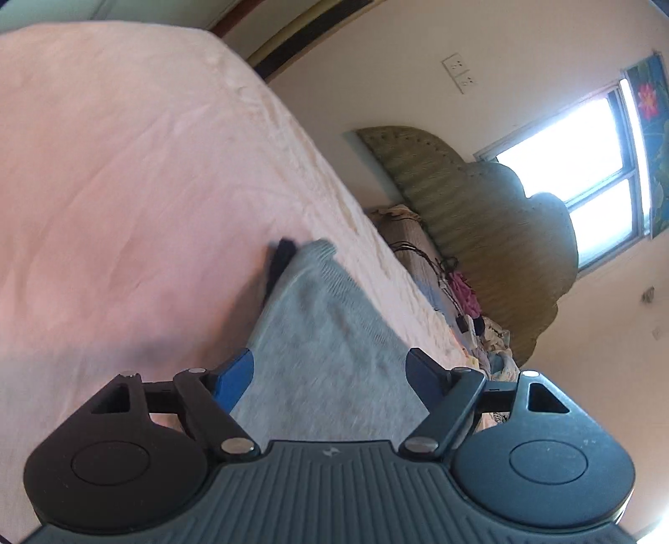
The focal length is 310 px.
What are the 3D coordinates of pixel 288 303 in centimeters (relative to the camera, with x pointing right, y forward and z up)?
(-3.5, 26.1, -2.1)

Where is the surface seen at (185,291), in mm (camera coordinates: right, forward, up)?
(-92, 184, -9)

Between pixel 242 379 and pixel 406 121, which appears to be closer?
pixel 242 379

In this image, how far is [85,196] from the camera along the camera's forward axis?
14.0 cm

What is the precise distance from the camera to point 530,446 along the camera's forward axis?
0.051m

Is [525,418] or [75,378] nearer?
[525,418]

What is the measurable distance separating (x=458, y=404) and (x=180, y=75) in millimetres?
390

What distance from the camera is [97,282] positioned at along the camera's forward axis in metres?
0.132

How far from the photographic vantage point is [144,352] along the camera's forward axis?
0.142m

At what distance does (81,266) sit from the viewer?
0.126m

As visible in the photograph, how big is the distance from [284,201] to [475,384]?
309 mm

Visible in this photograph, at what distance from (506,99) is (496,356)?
1232mm

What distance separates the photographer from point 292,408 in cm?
20.1

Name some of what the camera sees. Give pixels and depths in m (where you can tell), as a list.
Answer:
- window (586, 159)
- green padded headboard (481, 218): 1.390 m
- pink bedsheet (126, 168): 0.175 m
- small grey knitted garment (326, 343): 0.270 m

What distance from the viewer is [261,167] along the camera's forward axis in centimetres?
34.4

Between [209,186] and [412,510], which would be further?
[209,186]

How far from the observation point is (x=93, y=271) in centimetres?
13.2

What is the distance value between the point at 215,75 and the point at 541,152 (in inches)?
59.75
